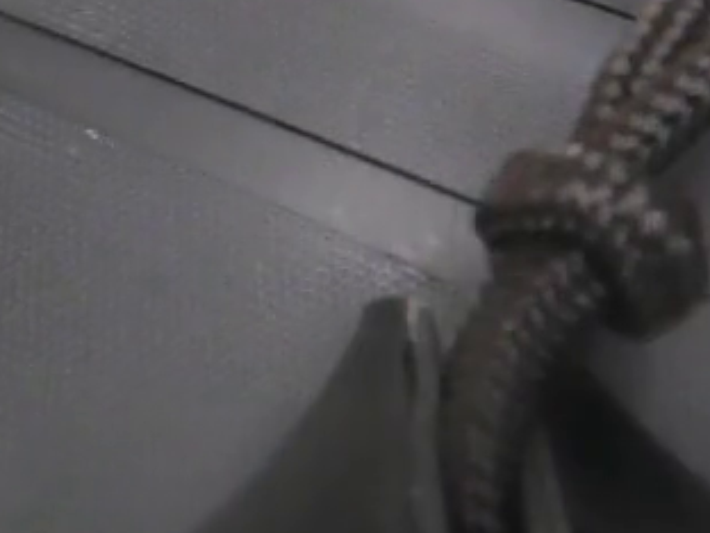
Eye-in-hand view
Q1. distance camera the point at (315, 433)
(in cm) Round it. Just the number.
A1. 9

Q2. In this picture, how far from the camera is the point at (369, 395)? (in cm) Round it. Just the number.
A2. 9

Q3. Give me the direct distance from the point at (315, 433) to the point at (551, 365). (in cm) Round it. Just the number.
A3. 2

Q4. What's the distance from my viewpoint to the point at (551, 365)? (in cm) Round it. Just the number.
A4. 10

